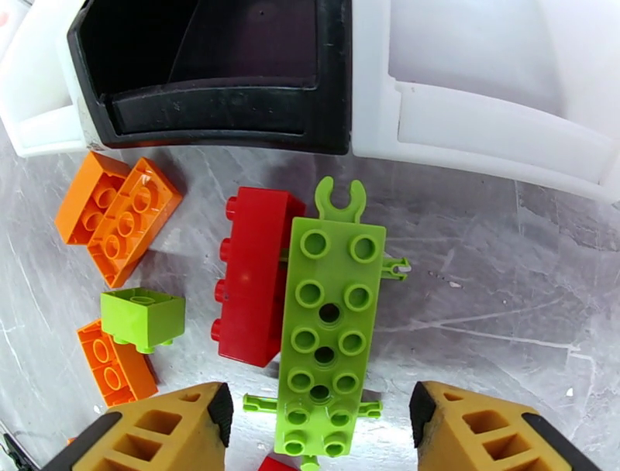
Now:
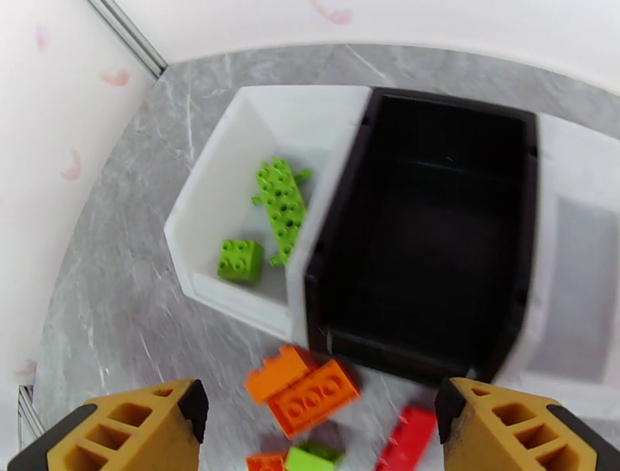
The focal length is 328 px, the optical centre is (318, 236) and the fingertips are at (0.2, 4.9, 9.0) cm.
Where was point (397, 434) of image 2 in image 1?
[228, 242]
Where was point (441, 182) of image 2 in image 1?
out of view
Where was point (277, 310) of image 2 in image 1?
[70, 112]
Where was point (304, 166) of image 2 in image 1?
out of view
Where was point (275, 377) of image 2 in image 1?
[78, 200]
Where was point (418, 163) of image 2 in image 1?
out of view
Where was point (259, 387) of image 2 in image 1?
[66, 221]
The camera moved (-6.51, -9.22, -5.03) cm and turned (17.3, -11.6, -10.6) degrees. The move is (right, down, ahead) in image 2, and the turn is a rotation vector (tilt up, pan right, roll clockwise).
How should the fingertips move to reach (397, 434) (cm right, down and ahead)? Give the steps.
Same point in image 1: (228, 242)
Lens distortion: too large to triangulate
Depth by eye ≈ 17.5 cm
Right of the camera ≈ 5.1 cm
Down from the camera ≈ 12.7 cm
Offset = (right, down, depth) - fingertips = (5.1, 12.7, 17.5) - (0.2, 4.9, 9.0) = (4.9, 7.8, 8.5) cm
Is that point where the fingertips would close? no
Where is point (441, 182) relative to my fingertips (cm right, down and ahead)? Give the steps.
Same point in image 1: out of view, so can't triangulate
Depth by eye ≈ 24.9 cm
Right of the camera ≈ 9.9 cm
Down from the camera ≈ -4.4 cm
Offset = (right, down, depth) - fingertips = (9.9, -4.4, 24.9) - (0.2, 4.9, 9.0) = (9.7, -9.3, 15.9) cm
Is that point where the fingertips would close? no
